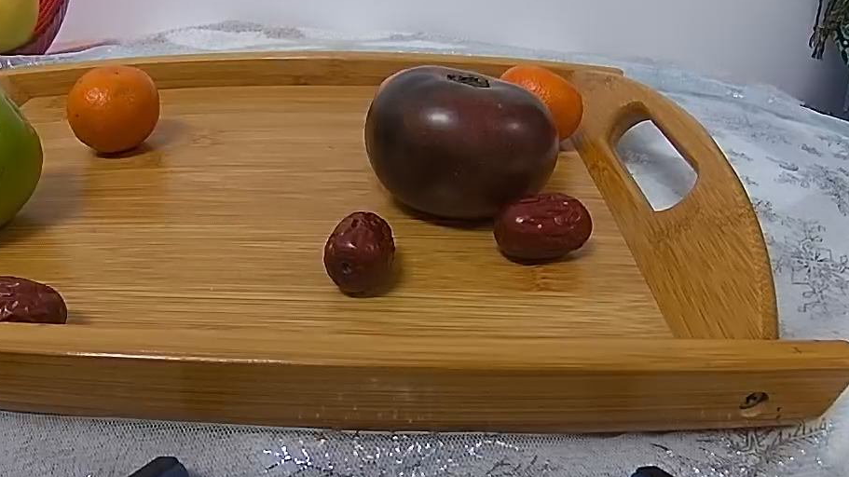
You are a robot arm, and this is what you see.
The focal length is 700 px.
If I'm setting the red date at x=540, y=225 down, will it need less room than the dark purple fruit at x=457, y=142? yes
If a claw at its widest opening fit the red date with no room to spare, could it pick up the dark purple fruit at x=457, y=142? no
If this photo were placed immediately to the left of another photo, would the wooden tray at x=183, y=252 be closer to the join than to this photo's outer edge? no
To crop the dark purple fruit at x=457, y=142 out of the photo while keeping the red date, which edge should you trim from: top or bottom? top
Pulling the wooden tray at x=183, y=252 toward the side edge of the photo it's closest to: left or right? left
